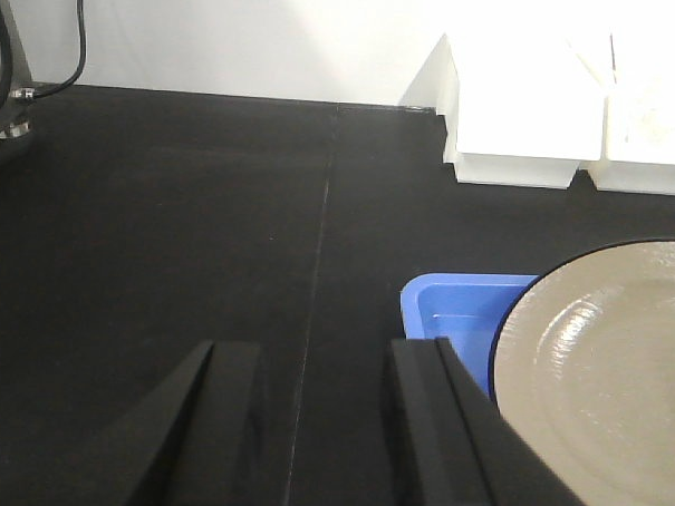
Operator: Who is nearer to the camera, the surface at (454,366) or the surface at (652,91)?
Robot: The surface at (454,366).
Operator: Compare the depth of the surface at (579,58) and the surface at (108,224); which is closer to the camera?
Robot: The surface at (108,224).
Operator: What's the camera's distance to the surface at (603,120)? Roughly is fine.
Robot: 0.60 metres.
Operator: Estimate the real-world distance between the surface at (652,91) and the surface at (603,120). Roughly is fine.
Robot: 0.19 metres.
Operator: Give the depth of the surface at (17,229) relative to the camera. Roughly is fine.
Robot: 0.55 metres.
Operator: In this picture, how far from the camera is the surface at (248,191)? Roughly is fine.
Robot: 0.62 metres.
